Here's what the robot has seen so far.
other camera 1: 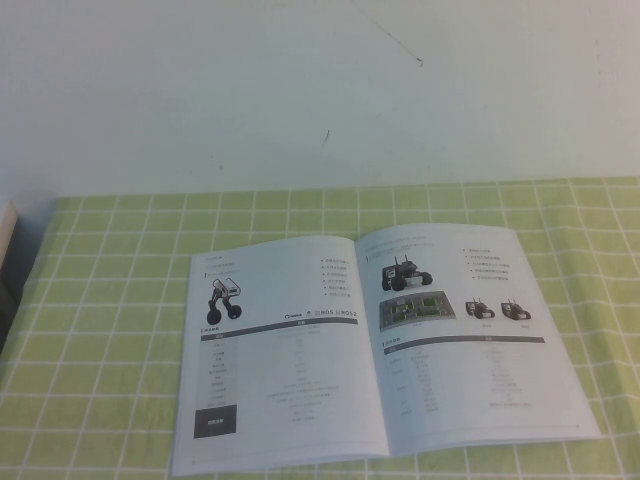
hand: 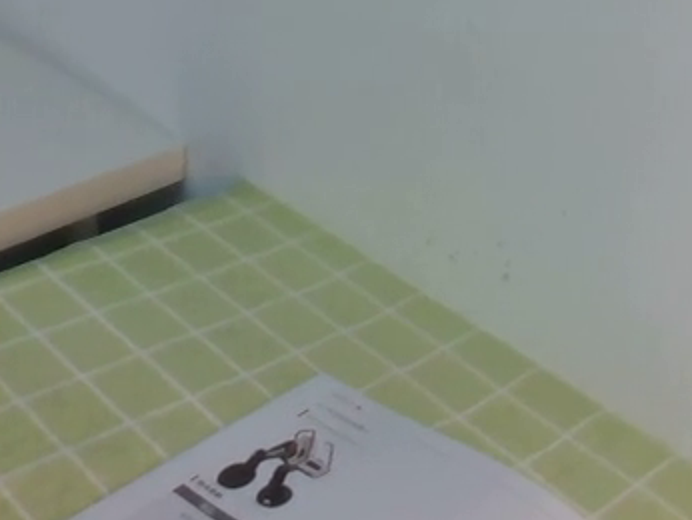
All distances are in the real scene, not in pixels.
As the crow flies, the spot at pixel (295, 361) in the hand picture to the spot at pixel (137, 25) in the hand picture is 33.5 cm.
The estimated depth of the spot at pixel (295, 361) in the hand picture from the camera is 71.5 cm.
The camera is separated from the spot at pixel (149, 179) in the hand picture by 91.0 cm.
